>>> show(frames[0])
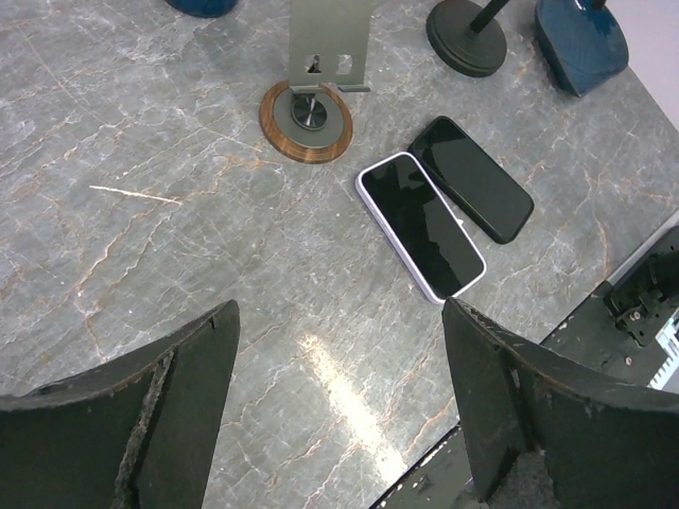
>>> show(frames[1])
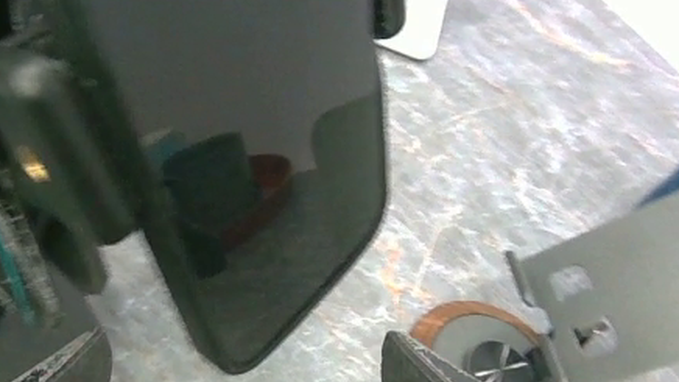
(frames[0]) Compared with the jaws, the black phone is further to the right in the image.
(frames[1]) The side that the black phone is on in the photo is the left.
